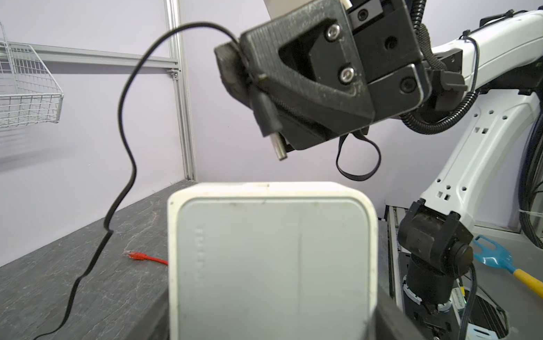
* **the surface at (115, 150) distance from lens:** 68 cm
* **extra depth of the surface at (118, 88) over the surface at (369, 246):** 59 cm
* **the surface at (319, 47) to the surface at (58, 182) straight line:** 70 cm
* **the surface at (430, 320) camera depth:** 35 cm
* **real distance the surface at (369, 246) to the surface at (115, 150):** 78 cm
